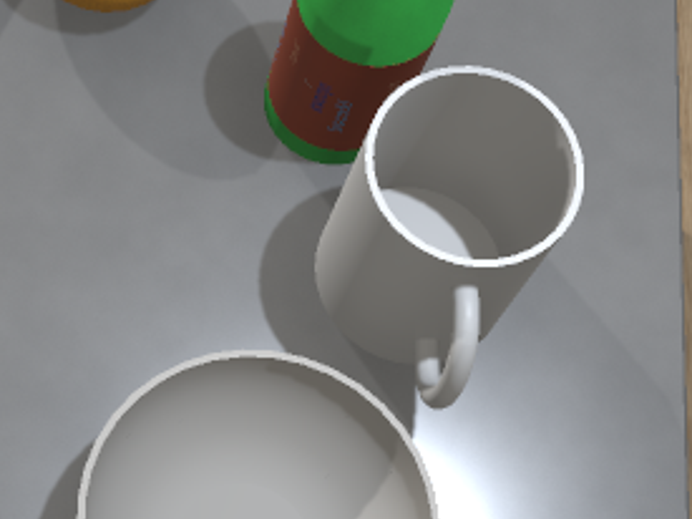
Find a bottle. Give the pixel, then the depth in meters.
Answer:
(361, 21), 0.781 meters

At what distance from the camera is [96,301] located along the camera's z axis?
84.5cm

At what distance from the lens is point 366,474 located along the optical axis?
0.82 m

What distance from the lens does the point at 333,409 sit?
814 mm

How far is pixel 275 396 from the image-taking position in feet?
2.68

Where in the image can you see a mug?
(459, 197)

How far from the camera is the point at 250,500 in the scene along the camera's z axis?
820 millimetres

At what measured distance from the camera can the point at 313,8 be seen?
790mm
